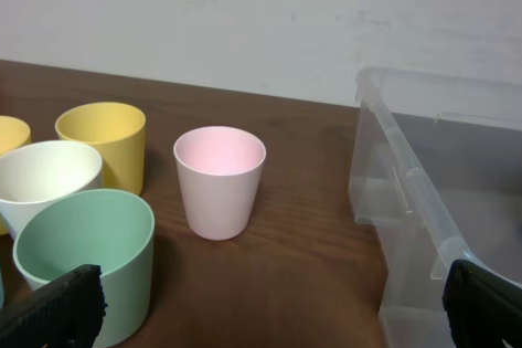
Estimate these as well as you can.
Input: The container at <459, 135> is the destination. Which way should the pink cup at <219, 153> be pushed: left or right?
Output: right
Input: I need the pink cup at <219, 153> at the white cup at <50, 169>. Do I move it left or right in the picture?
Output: left
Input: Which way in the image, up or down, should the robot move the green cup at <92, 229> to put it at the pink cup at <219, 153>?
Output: up
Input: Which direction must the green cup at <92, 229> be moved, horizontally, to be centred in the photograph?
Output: right
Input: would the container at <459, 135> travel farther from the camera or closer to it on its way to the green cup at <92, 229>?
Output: closer
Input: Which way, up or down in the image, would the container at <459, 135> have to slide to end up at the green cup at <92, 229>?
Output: down
